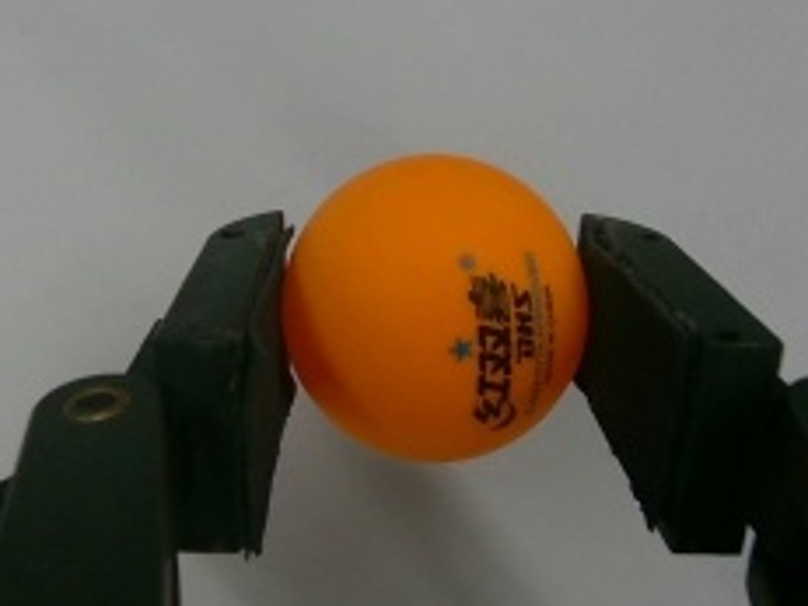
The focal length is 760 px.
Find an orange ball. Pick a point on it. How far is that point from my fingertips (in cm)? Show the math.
Where the fingertips would meet: at (429, 274), depth ≈ 11.2 cm
Orange ball: at (435, 288), depth ≈ 7.8 cm
Forward = object depth - fingertip depth = 7.8 - 11.2 = -3.4 cm
Right of the fingertips ≈ -0.2 cm
Down from the fingertips ≈ -0.1 cm
Straight-line distance = √(forward² + right² + down²) = √((-3.4)² + (-0.2)² + (-0.1)²) = 3.4 cm
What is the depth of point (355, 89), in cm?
17.5
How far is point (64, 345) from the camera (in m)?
0.142
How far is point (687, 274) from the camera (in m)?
0.083
